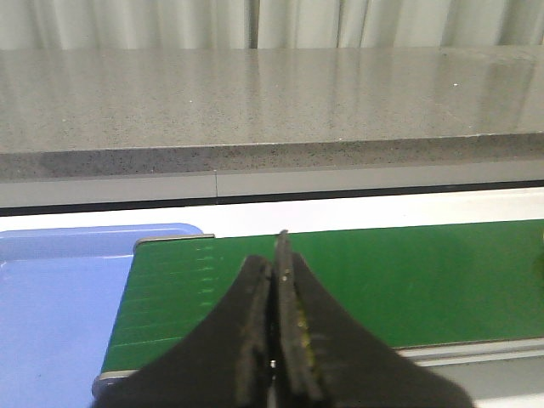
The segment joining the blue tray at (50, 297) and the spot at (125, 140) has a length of 8.8 inches.
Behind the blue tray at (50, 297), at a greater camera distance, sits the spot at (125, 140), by 5.3 inches.
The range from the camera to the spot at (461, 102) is 29.3 inches.
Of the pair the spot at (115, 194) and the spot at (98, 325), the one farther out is the spot at (115, 194).
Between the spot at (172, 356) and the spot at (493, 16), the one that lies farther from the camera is the spot at (493, 16).
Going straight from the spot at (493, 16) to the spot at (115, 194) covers 44.0 inches.
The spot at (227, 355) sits 2.6 inches from the camera.
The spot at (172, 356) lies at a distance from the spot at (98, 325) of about 15.3 inches.
